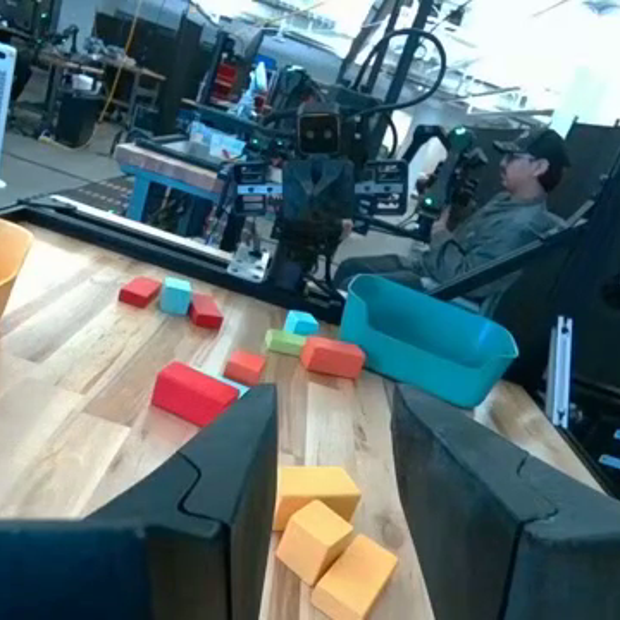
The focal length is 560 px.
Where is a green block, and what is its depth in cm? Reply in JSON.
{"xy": [283, 343], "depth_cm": 62.0}
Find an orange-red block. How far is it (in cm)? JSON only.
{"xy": [329, 355], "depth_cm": 59.6}
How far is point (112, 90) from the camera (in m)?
4.829
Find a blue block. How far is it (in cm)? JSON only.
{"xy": [176, 293], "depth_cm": 62.2}
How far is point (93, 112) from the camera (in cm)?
487.6
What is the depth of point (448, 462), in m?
0.077
